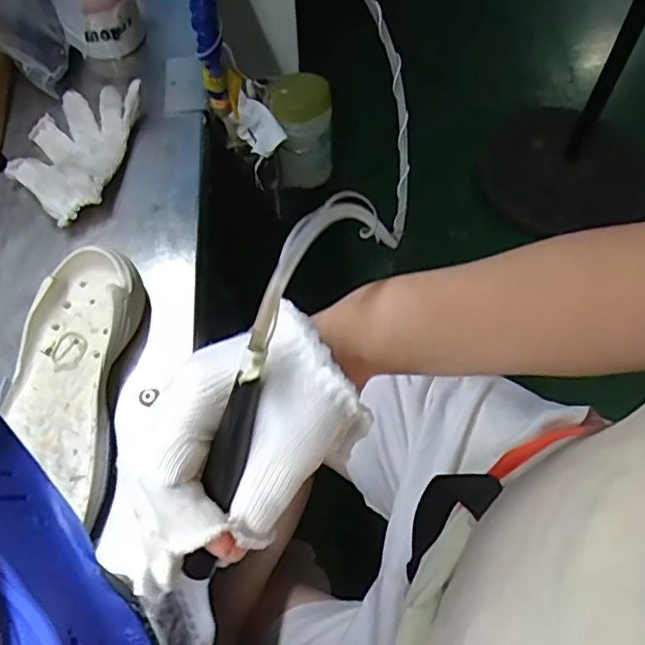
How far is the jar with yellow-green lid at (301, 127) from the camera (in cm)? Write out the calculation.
Endpoints: (295, 72), (313, 188)
Actual size ≈ 14.8 cm
Size in the image = √((313 − 295)² + (188 − 72)²) = 117 px
Focal length ≈ 610 px
Distance from the camera = focal length × actual size ÷ size in the image = 610 × 14.8 ÷ 117 = 77.2 cm
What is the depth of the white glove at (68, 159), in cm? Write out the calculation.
Endpoints: (139, 78), (46, 212)
Actual size ≈ 16.8 cm
Size in the image = √((139 − 46)² + (212 − 78)²) = 163 px
Distance from the camera = focal length × actual size ÷ size in the image = 610 × 16.8 ÷ 163 = 62.9 cm
